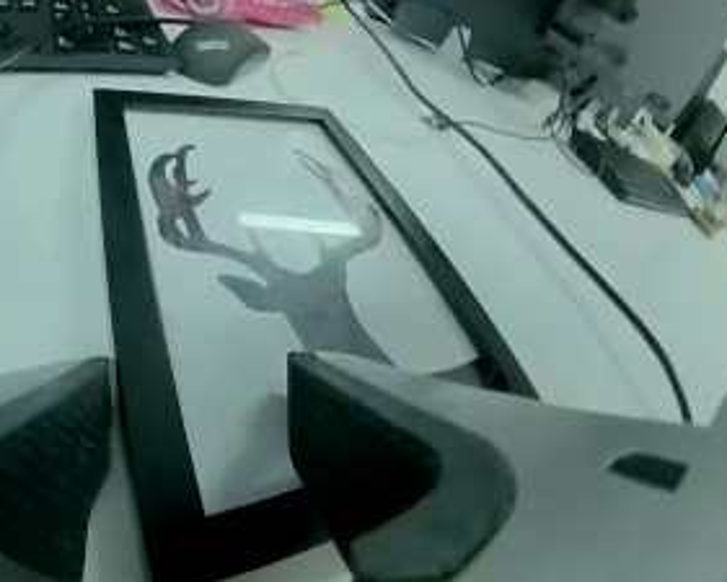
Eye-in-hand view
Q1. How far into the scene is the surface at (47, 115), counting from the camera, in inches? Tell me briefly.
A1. The surface at (47, 115) is at a depth of 5.0 inches.

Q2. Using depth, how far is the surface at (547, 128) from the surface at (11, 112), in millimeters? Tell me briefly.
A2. The distance from the surface at (547, 128) to the surface at (11, 112) is 644 millimeters.

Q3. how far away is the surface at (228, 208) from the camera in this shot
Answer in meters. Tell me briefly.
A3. The depth of the surface at (228, 208) is 0.156 meters.

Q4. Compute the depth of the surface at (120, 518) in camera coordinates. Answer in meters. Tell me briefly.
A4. Seen from the camera, the surface at (120, 518) lies at a depth of 0.084 meters.

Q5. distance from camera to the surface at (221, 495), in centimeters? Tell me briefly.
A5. The surface at (221, 495) appears at a camera distance of 9.9 centimeters.

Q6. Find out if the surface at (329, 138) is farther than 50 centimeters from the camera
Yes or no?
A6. no

